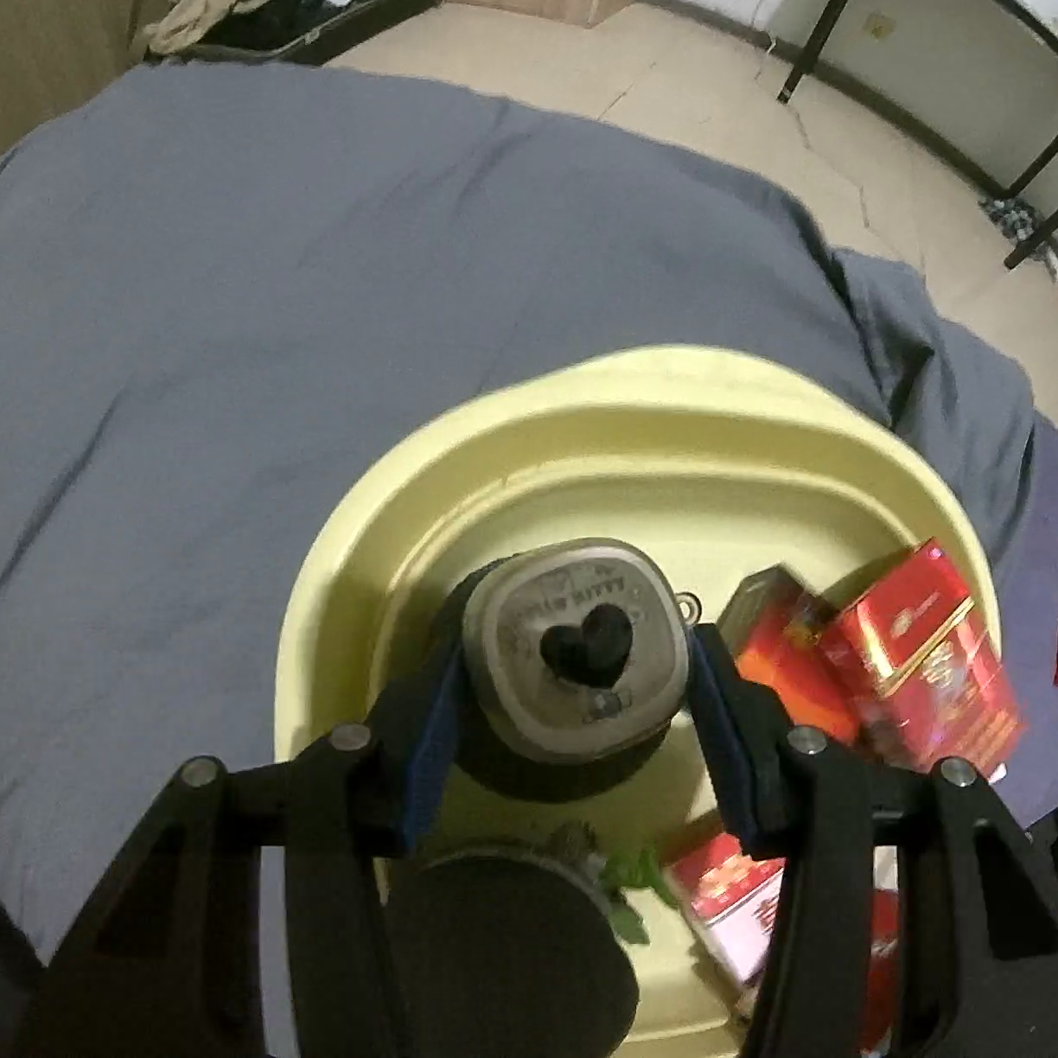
Could you check which is nearer to the camera, the grey blanket seen at (279, 281) or the pale yellow basin seen at (668, 393)? Return JSON.
Answer:
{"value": "pale yellow basin"}
How wide is the grey heart-marked cap seen at (577, 648), for grasping purposes, in cm? Return JSON.
Answer:
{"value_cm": 4}
Q: distance between the grey heart-marked cap seen at (577, 648) and the grey blanket seen at (279, 281), in cm? Return JSON.
Answer:
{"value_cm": 19}
